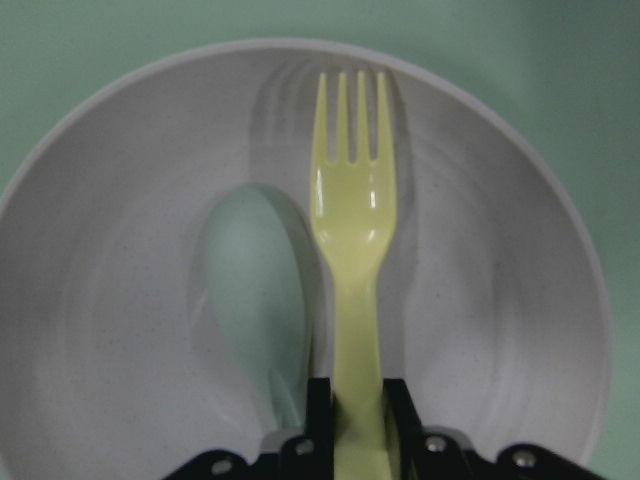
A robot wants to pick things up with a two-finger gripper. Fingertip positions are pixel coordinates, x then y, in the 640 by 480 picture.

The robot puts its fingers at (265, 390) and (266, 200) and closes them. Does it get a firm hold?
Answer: No

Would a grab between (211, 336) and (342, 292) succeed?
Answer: Yes

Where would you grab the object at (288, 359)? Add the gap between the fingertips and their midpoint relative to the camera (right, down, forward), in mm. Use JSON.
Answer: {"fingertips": [[169, 311], [363, 286]], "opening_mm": 68, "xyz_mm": [-19, 20, 161]}

